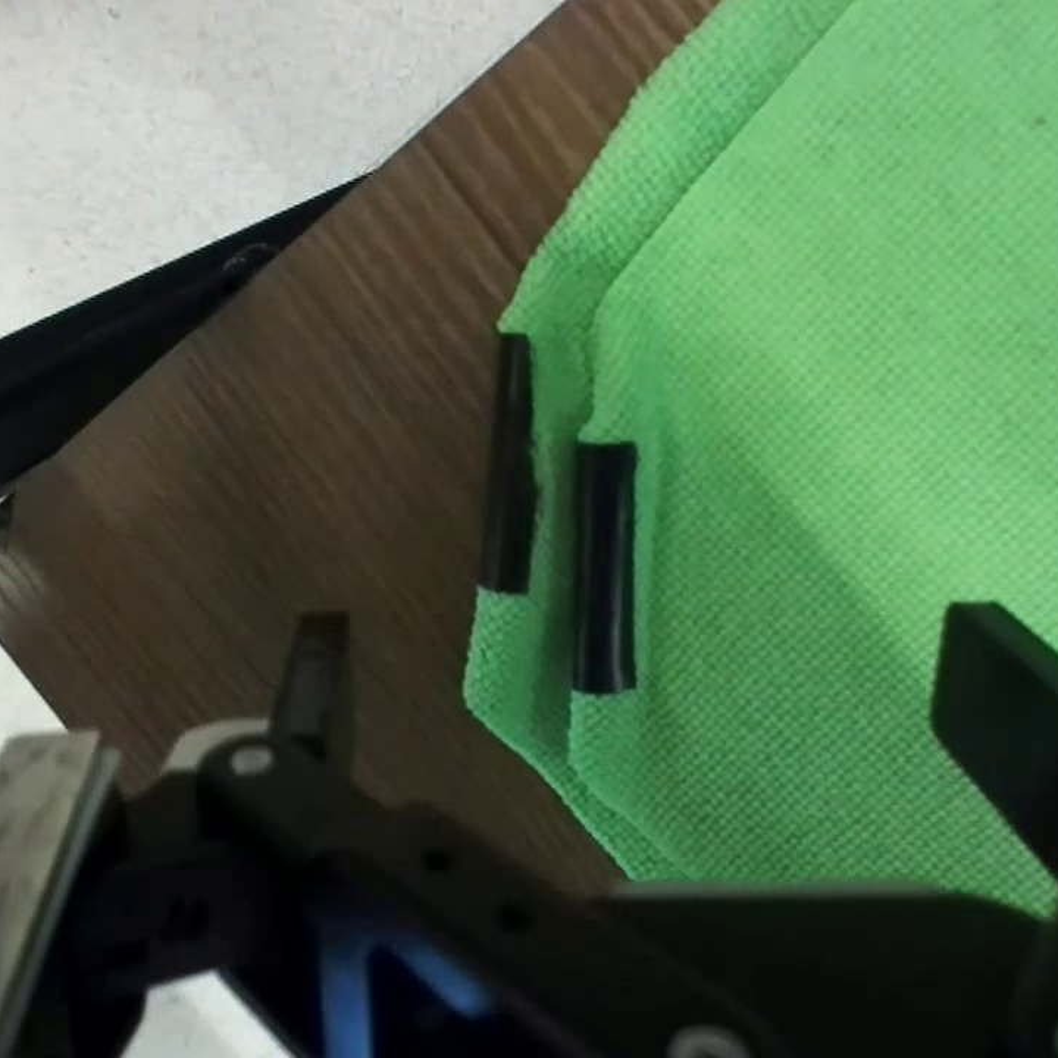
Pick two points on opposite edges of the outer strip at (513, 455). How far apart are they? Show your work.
Actual size ~ 4.8 cm
Endpoints: (503, 592), (523, 336)
Size in pixels = sqrt((523 - 503)**2 + (592 - 336)**2) = 257 px
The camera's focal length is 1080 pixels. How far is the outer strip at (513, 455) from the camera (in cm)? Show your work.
Depth = focal length * actual size / size in pixels = 1080 * 4.8 / 257 = 20.2 cm
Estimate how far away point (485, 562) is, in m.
0.21
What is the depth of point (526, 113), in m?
0.20
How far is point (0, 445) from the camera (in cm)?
22.5
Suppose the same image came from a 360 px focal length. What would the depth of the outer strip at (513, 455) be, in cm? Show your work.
Depth = focal length * actual size / size in pixels = 360 * 4.8 / 257 = 6.7 cm
